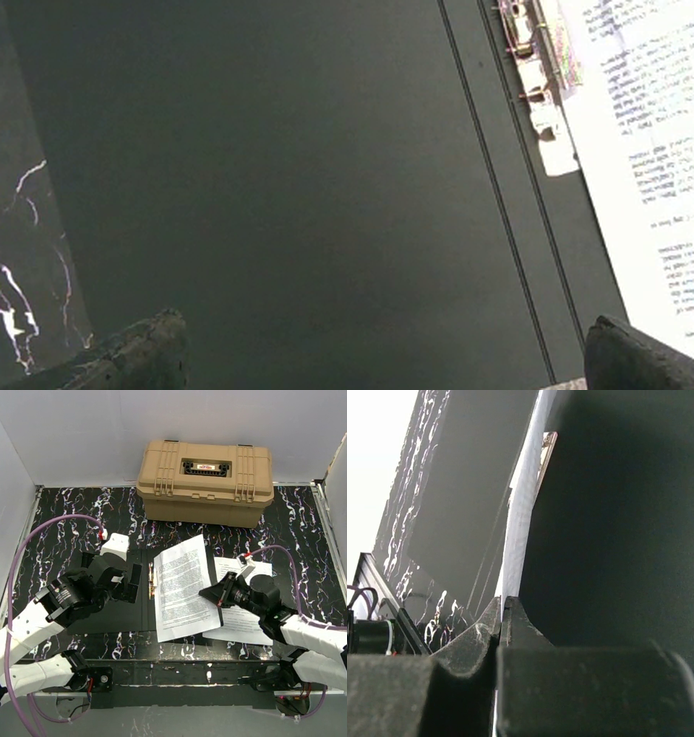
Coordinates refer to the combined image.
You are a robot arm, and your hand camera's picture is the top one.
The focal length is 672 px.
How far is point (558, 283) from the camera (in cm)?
34.4
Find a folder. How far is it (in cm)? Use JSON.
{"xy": [263, 133], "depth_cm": 35.9}
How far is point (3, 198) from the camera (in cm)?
37.5
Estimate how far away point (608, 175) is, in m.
0.34
